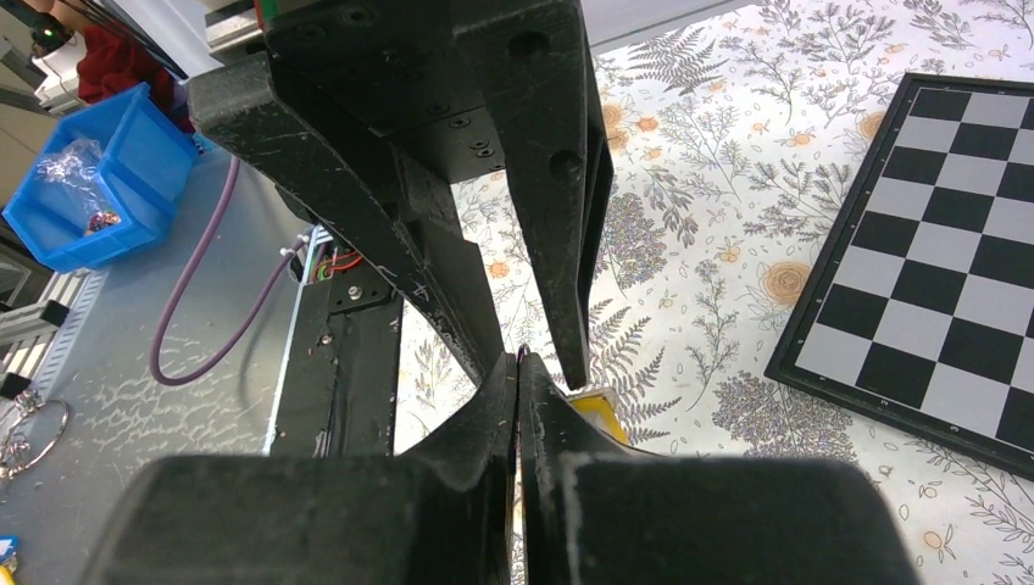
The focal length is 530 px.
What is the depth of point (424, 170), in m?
0.17
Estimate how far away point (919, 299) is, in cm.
34.7
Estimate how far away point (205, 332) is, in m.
0.58
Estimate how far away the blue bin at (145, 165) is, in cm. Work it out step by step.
True size ~ 24.6 cm
Opposite edges: (28, 246), (176, 129)
Size in the image = sqrt((176 - 28)**2 + (246 - 129)**2) = 189 px
Distance from the camera = focal length * true size / size in the image = 530 * 24.6 / 189 = 69.0 cm
